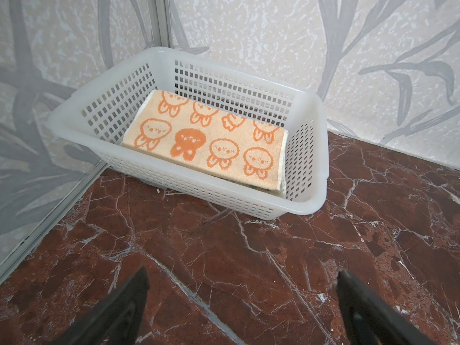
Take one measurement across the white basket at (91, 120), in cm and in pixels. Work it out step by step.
Actual size ~ 35.5 cm
Edge pixels: (78, 90), (328, 168)
Apparent size = sqrt((328 - 78)**2 + (168 - 90)**2) = 262 px
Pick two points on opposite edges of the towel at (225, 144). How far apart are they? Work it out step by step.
Actual size ~ 25.8 cm
Edge pixels: (135, 116), (284, 163)
Apparent size = sqrt((284 - 135)**2 + (163 - 116)**2) = 156 px
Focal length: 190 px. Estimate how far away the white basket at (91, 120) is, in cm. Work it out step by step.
Distance = focal length * actual size / apparent size = 190 * 35.5 / 262 = 25.7 cm
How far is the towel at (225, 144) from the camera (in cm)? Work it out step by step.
Distance = focal length * actual size / apparent size = 190 * 25.8 / 156 = 31.4 cm
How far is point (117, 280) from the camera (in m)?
0.236
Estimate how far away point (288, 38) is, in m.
0.415
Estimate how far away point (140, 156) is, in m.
0.218
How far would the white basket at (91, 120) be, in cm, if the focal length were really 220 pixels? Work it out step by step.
Distance = focal length * actual size / apparent size = 220 * 35.5 / 262 = 29.8 cm
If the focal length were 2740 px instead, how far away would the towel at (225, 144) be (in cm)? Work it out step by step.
Distance = focal length * actual size / apparent size = 2740 * 25.8 / 156 = 453.2 cm
